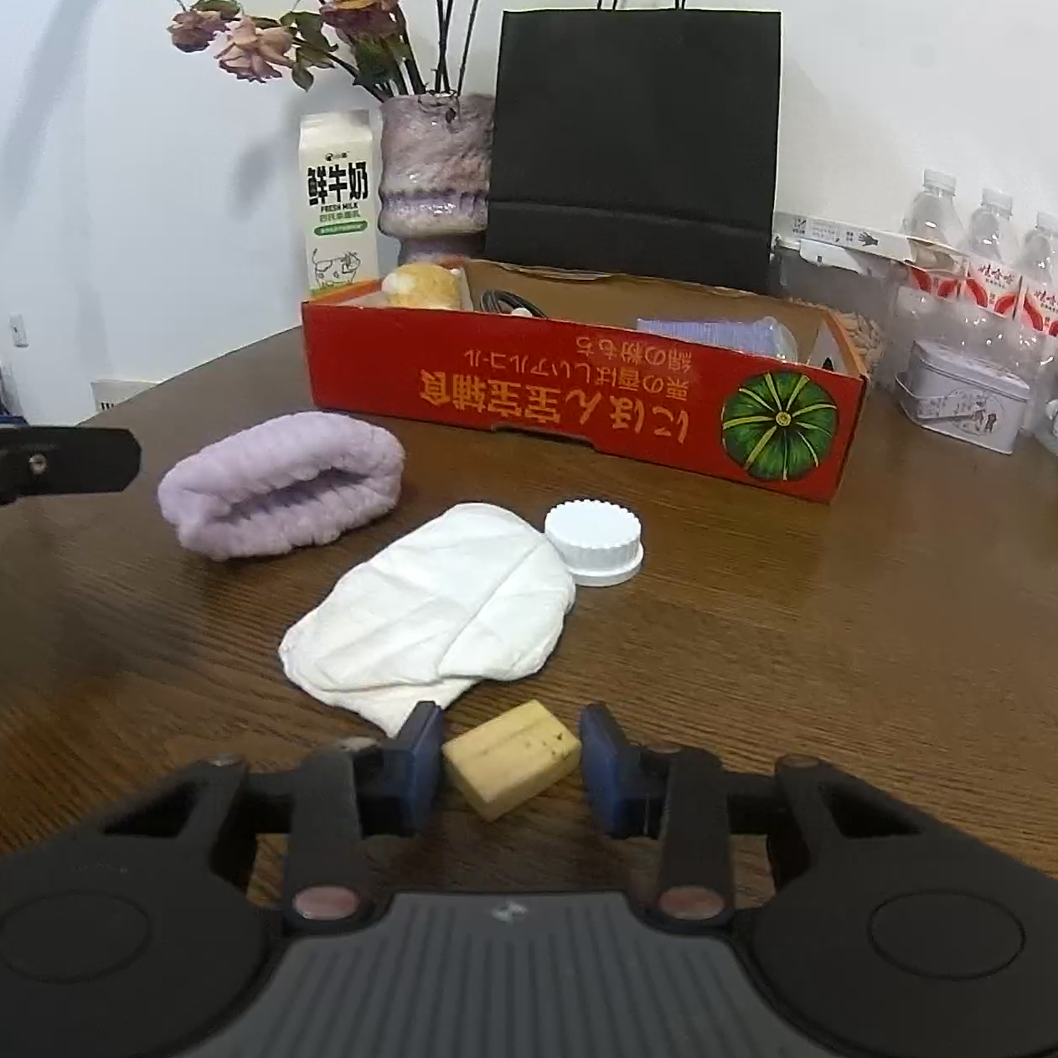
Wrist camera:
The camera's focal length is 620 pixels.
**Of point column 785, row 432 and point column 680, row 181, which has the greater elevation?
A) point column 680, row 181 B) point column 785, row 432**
A

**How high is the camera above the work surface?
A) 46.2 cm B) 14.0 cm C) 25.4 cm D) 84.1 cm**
B

